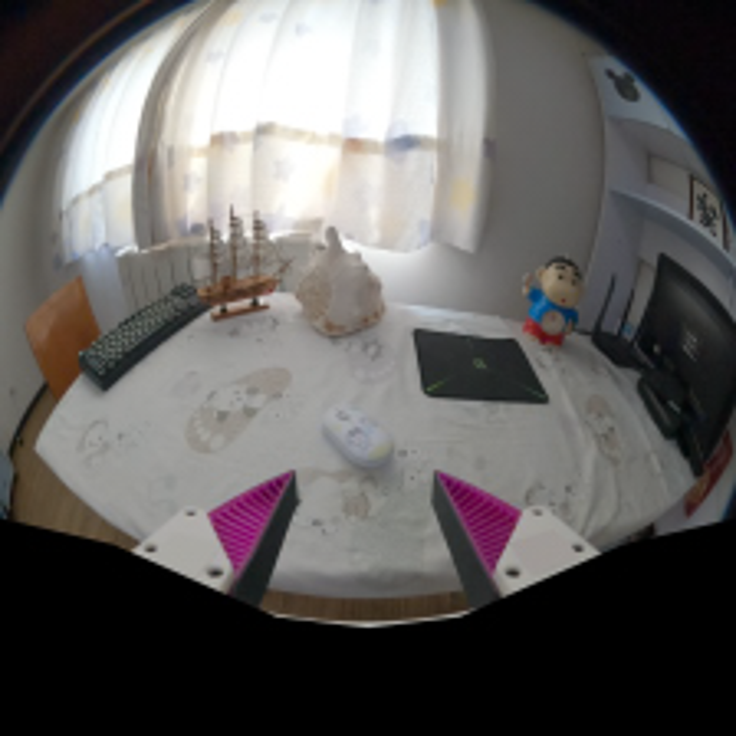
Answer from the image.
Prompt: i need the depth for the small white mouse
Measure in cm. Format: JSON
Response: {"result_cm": 33.1}

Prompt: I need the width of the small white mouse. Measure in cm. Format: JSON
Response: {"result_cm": 4.9}

